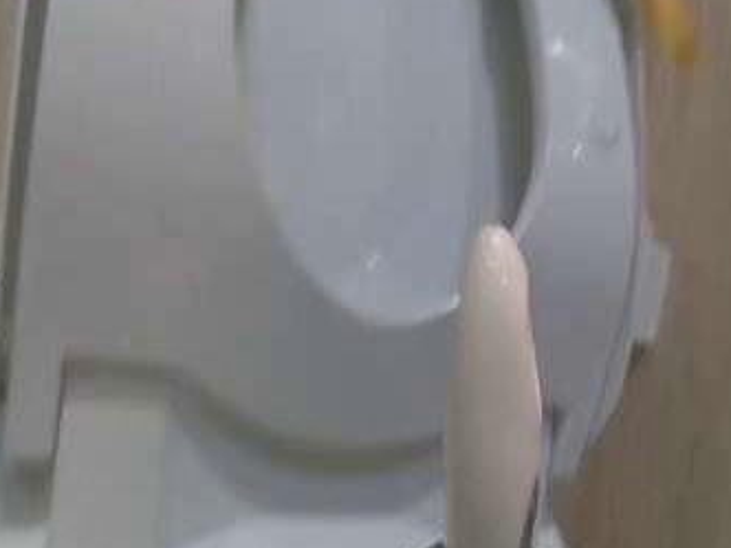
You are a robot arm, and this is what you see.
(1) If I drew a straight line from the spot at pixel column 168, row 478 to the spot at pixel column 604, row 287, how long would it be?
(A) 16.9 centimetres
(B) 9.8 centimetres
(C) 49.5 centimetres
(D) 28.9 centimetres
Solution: (D)
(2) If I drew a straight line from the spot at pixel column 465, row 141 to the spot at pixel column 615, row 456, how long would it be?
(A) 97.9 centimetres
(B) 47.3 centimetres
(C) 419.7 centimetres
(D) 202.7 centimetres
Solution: (B)
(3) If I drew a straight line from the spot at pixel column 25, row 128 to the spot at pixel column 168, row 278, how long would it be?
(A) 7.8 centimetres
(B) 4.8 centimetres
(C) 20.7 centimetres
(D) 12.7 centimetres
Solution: (A)
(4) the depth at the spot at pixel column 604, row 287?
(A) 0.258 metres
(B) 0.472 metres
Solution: (B)
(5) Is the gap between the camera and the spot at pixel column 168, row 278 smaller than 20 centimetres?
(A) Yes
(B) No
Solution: (B)
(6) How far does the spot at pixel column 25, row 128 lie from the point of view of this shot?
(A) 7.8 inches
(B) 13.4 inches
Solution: (B)
